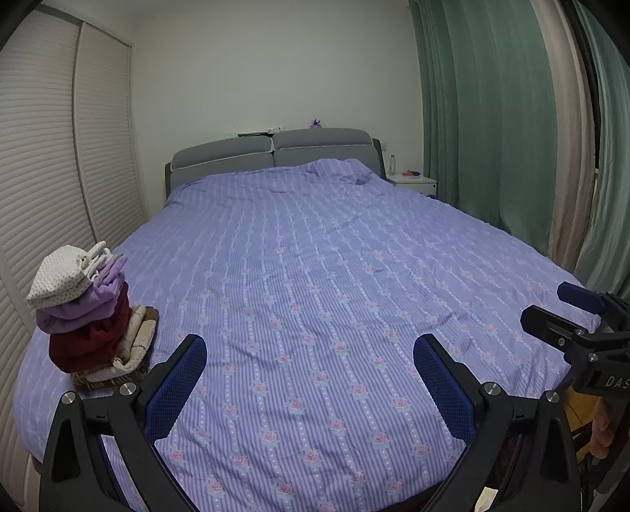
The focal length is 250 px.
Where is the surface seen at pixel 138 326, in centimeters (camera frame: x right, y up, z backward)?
(-34.8, -13.7, -39.0)

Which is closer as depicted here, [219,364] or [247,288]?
[219,364]

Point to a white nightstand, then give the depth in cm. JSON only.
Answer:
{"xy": [415, 183], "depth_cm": 220.2}

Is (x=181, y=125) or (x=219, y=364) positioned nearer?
(x=219, y=364)

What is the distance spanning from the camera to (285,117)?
2005 millimetres

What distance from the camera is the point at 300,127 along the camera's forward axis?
206.8cm

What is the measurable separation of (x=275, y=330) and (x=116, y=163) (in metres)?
2.084

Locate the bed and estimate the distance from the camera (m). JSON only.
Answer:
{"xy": [313, 273], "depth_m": 0.594}

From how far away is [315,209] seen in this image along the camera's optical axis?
1.040 m

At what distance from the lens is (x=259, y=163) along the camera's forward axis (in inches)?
73.20

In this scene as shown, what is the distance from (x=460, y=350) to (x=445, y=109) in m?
2.131

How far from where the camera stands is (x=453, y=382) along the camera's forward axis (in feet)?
0.226

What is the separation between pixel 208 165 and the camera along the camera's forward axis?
1.795 m

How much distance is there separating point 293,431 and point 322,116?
7.668 ft

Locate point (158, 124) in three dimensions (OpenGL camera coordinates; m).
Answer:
(-1.418, 1.220, -1.739)

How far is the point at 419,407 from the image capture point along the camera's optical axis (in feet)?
0.962

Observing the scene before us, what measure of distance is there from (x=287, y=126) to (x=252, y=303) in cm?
199.6

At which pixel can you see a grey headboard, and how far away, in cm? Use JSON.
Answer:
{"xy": [272, 155], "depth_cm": 189.6}

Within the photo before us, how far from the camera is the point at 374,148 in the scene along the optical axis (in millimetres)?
2029
